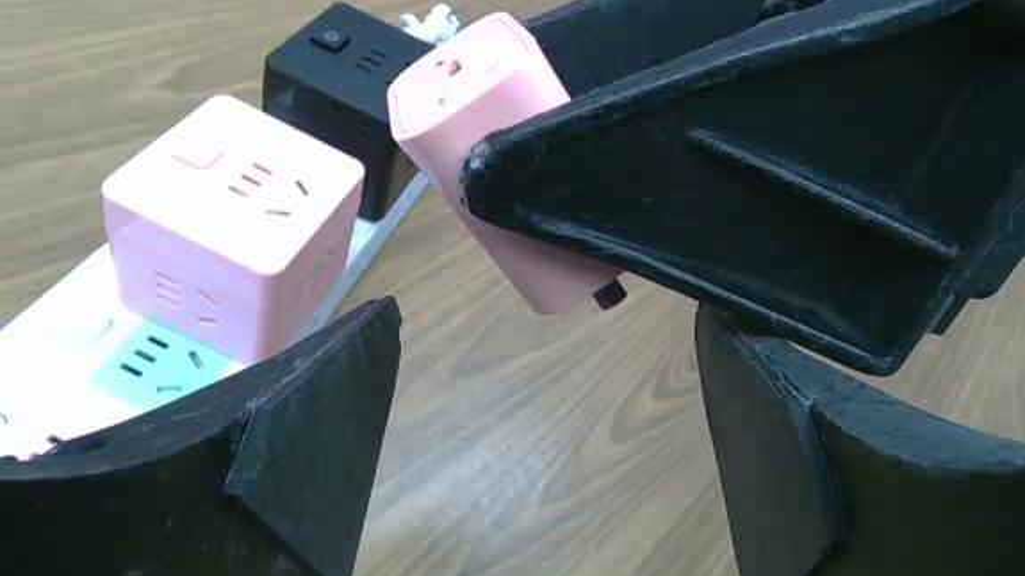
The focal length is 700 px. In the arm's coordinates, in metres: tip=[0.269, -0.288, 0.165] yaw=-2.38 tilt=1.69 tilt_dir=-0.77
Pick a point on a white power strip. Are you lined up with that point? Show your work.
White power strip: at (65, 337)
Spot straight below the gripper: (548, 312)
Error right in the image ≈ -0.131 m
Error up in the image ≈ 0.045 m (as if seen from straight overhead; perspective puts the point's pixel below the landing spot)
Image right, in the arm's axes = (cos(yaw), sin(yaw)) = (cos(-2.38), sin(-2.38)) = (-0.724, -0.690)
Image up, in the arm's axes = (-sin(yaw), cos(yaw)) = (0.690, -0.724)
Move = error right * image right + error up * image up = -0.131 * (-0.724, -0.690) + 0.045 * (0.690, -0.724) = (0.126, 0.058) m
Goal = tip + move = (0.269, -0.288) + (0.126, 0.058) = (0.395, -0.230) m
Distance to move = sqrt(0.126^2 + 0.058^2) = 0.139 m
Lined up (within 0.02 m)? 0.139 >= 0.02, so no
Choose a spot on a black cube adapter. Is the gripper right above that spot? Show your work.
Black cube adapter: at (327, 79)
Spot straight below the gripper: (548, 312)
Error right in the image ≈ -0.075 m
Error up in the image ≈ 0.138 m
Image right, in the arm's axes = (cos(yaw), sin(yaw)) = (cos(-2.38), sin(-2.38)) = (-0.724, -0.690)
Image up, in the arm's axes = (-sin(yaw), cos(yaw)) = (0.690, -0.724)
Move = error right * image right + error up * image up = -0.075 * (-0.724, -0.690) + 0.138 * (0.690, -0.724) = (0.150, -0.048) m
Goal = tip + move = (0.269, -0.288) + (0.150, -0.048) = (0.419, -0.336) m
Distance to move = sqrt(0.150^2 + (-0.048)^2) = 0.157 m
Lined up (within 0.02 m)? 0.157 >= 0.02, so no
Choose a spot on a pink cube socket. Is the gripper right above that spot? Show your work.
Pink cube socket: at (232, 216)
Spot straight below the gripper: (548, 312)
Error right in the image ≈ -0.084 m
Error up in the image ≈ 0.061 m
Image right, in the arm's axes = (cos(yaw), sin(yaw)) = (cos(-2.38), sin(-2.38)) = (-0.724, -0.690)
Image up, in the arm's axes = (-sin(yaw), cos(yaw)) = (0.690, -0.724)
Move = error right * image right + error up * image up = -0.084 * (-0.724, -0.690) + 0.061 * (0.690, -0.724) = (0.103, 0.014) m
Goal = tip + move = (0.269, -0.288) + (0.103, 0.014) = (0.372, -0.274) m
Distance to move = sqrt(0.103^2 + 0.014^2) = 0.104 m
Lined up (within 0.02 m)? 0.104 >= 0.02, so no
